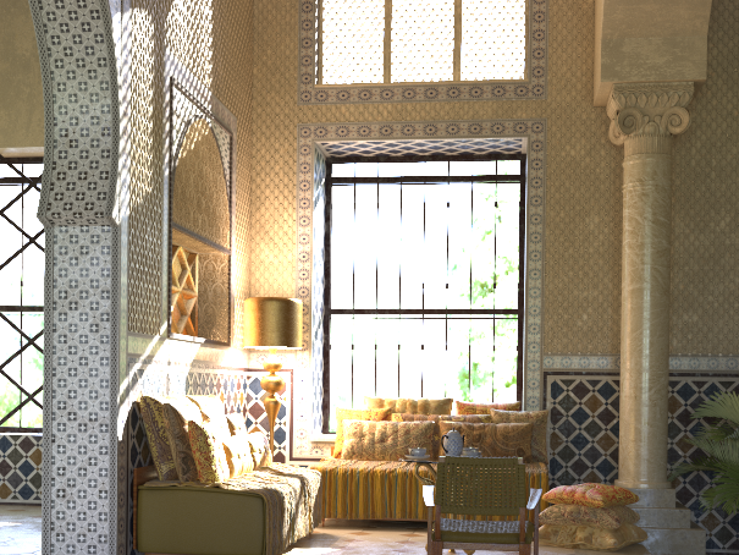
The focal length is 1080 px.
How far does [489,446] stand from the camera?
43.3 feet

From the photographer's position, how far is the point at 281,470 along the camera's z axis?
39.1ft

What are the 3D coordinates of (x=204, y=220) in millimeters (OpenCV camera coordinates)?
(-1885, -638, 12483)

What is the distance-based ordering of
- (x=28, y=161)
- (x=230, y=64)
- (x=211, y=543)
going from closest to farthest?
(x=211, y=543) < (x=230, y=64) < (x=28, y=161)

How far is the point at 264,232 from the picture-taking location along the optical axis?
14.7 metres

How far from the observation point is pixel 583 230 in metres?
14.1

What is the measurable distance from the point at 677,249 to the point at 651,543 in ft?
12.5

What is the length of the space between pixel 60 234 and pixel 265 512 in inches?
122

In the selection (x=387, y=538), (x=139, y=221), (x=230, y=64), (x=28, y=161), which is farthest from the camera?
(x=28, y=161)

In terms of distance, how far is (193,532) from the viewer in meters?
9.70

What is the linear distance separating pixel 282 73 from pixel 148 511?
708 centimetres

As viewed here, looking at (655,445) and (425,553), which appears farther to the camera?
(655,445)

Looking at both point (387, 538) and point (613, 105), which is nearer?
point (387, 538)

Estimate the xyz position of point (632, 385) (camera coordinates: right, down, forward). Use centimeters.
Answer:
(316, 130, 1300)

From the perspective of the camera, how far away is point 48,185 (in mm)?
9714

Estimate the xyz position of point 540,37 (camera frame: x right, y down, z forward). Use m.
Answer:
(2.21, -3.07, 14.47)

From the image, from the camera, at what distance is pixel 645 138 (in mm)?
13249

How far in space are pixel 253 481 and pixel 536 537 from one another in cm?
330

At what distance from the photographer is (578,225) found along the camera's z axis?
14.2m

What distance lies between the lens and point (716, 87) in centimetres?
1412

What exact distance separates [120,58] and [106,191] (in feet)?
4.01

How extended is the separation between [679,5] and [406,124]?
12.0 ft

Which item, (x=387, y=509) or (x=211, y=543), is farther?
(x=387, y=509)
